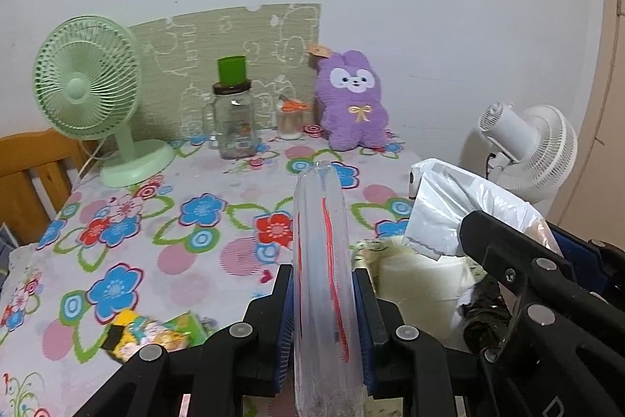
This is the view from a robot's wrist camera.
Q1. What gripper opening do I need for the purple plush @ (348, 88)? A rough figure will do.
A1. Maybe 12 centimetres.

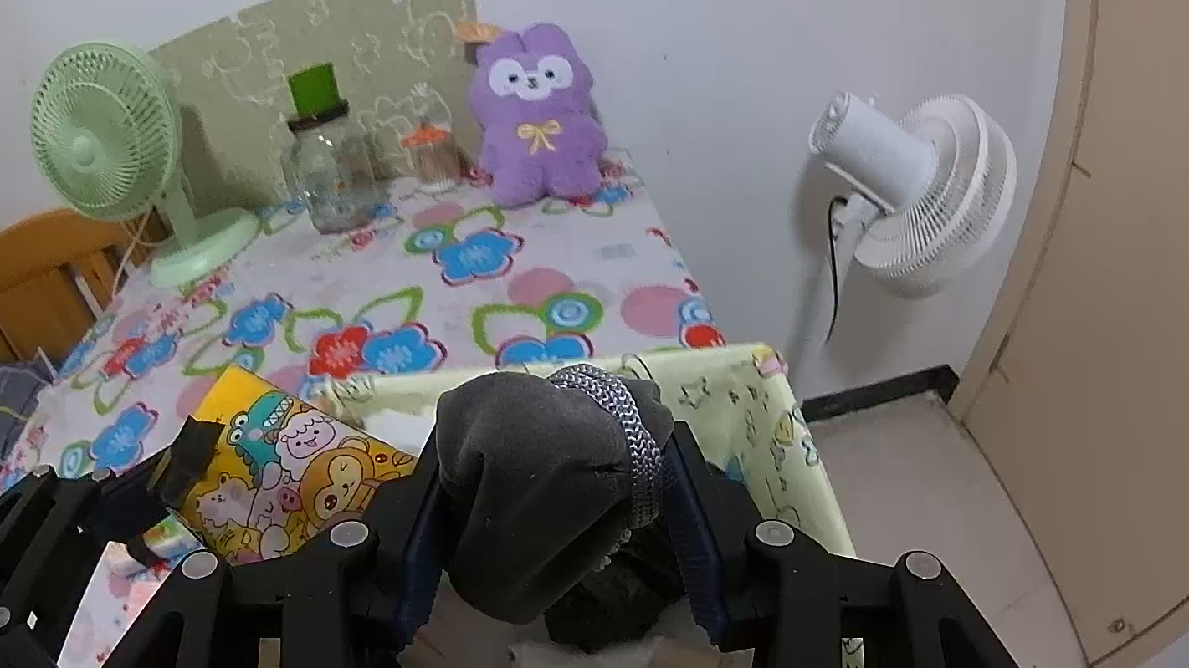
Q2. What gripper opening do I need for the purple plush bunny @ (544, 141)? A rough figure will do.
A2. Maybe 12 centimetres.

